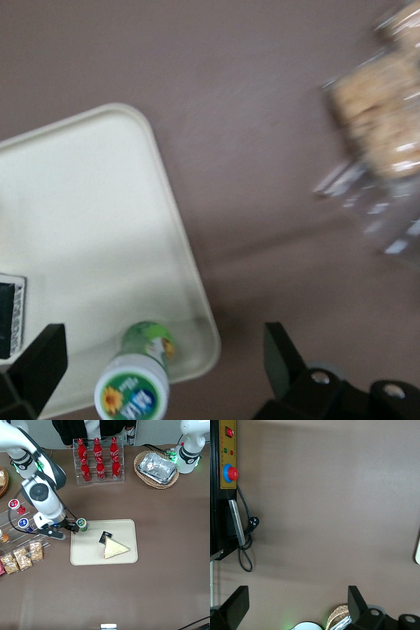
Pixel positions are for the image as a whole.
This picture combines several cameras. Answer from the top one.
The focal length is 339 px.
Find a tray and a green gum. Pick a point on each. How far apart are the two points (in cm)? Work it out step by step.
Tray: at (81, 201), depth ≈ 32.1 cm
Green gum: at (135, 385), depth ≈ 24.2 cm
Difference in the image plane ≈ 15.0 cm
Depth difference = 32.1 - 24.2 = 7.9 cm
Distance = sqrt(difference in the image plane^2 + depth difference^2) = sqrt(15.0^2 + 7.9^2) = 17.0 cm
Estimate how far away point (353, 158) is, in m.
0.308
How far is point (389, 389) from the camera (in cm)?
8.9
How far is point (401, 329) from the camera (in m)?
0.322
